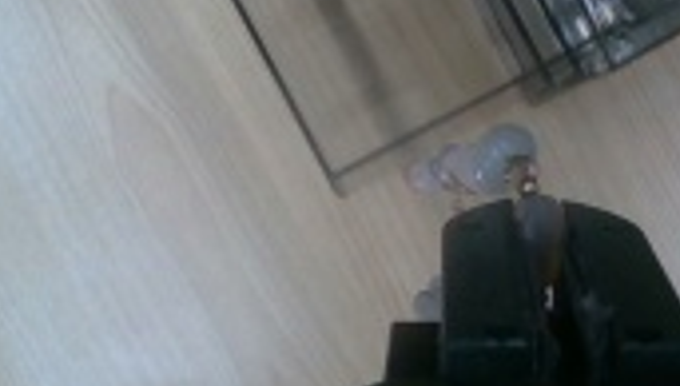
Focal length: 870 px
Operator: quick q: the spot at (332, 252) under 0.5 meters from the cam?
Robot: Yep
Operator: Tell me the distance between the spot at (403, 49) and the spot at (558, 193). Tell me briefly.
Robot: It's about 0.084 meters.
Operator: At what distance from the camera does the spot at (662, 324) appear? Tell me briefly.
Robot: I'd say 0.078 meters.
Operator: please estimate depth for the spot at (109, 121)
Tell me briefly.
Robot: It's roughly 0.343 meters from the lens.
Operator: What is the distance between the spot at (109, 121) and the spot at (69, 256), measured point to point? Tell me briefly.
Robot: That's roughly 0.054 meters.
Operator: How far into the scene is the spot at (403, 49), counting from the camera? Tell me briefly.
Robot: Around 0.340 meters.
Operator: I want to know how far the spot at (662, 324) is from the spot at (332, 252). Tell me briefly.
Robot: Best guess: 0.267 meters.
